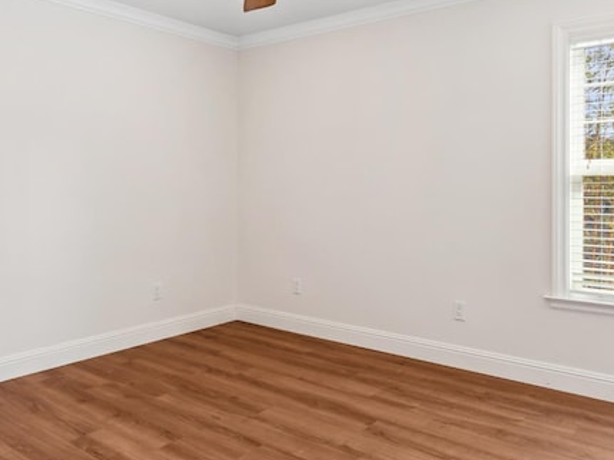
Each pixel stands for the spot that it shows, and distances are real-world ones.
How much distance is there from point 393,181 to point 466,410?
5.48ft

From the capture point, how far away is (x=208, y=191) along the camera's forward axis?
4825 mm

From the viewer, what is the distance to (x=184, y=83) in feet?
14.9

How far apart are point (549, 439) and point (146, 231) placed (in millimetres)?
2997

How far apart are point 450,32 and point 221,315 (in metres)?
2.97

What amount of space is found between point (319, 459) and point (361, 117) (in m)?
2.56

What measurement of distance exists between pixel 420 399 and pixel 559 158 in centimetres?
165

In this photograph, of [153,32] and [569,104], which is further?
[153,32]

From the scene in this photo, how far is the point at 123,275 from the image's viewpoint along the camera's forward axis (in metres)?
4.16

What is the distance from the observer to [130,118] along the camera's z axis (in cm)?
413

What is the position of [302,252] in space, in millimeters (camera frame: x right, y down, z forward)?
(-41, 187, 4692)

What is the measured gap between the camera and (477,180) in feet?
12.4

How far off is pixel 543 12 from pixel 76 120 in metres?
3.11

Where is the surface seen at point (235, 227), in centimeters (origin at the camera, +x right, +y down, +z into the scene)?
(-65, -3, 510)

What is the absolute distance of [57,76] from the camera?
364 cm

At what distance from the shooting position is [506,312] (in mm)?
3710

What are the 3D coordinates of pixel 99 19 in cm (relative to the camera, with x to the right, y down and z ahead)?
(-149, -151, 387)

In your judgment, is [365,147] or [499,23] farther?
[365,147]

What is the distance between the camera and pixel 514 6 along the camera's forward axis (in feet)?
11.7

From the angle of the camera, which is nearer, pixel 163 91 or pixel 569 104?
pixel 569 104

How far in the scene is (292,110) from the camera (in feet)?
15.3
